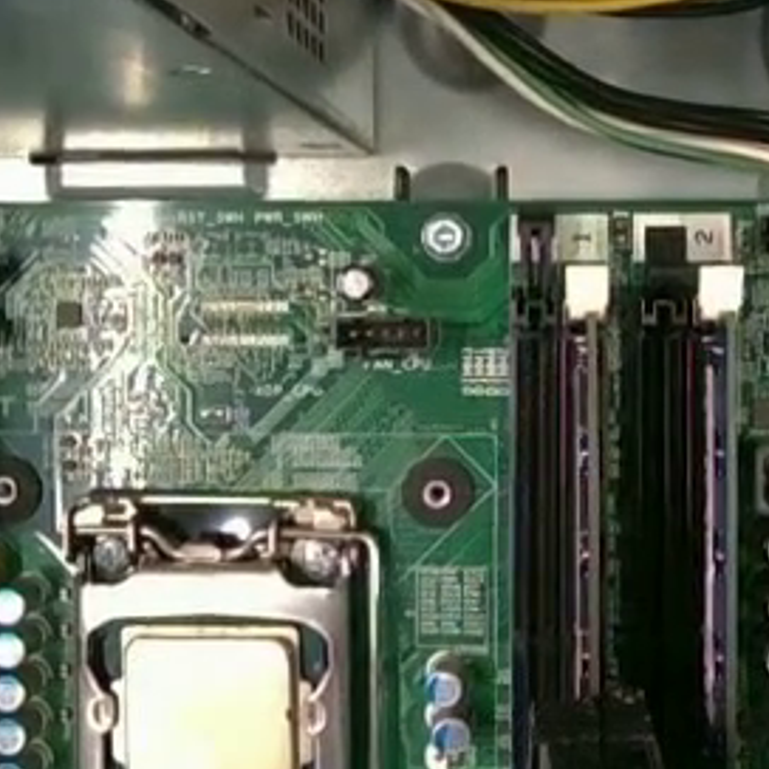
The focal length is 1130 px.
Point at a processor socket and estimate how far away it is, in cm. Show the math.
Location: (207, 744)
Edge pixels: (117, 722), (301, 722)
Apparent size = 301 − 117 = 184 px
Physical size ≈ 3.1 cm
Distance = focal length × physical size / apparent size = 1130 × 3.1 / 184 = 19.0 cm
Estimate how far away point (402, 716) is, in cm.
18.9
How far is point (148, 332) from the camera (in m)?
0.19
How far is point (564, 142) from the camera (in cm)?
19.3
